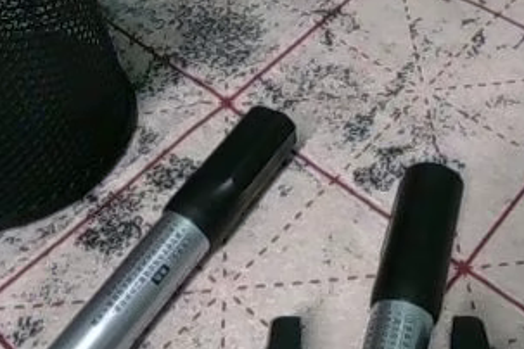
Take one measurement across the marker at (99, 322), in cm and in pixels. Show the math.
True size ≈ 1.7 cm
Opposite edges: (81, 307), (130, 348)
Size in pixels = √((130 − 81)² + (348 − 307)²) = 64 px
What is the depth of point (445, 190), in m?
0.201
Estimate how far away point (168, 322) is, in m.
0.192
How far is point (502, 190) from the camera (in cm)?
22.0
